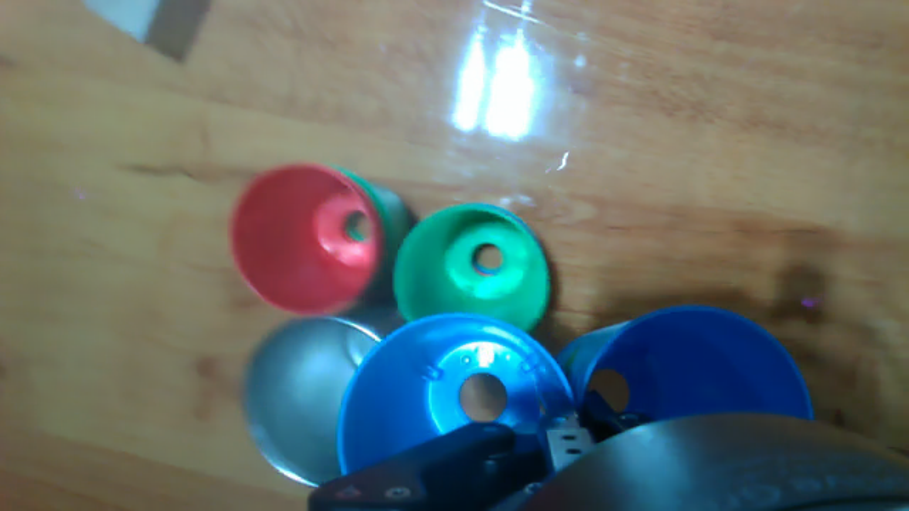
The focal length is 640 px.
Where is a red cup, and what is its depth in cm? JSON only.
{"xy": [307, 224], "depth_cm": 40.7}
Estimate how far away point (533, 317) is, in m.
0.37
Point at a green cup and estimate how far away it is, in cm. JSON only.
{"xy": [472, 268], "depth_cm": 42.0}
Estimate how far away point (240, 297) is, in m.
0.47
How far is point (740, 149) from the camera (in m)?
0.41
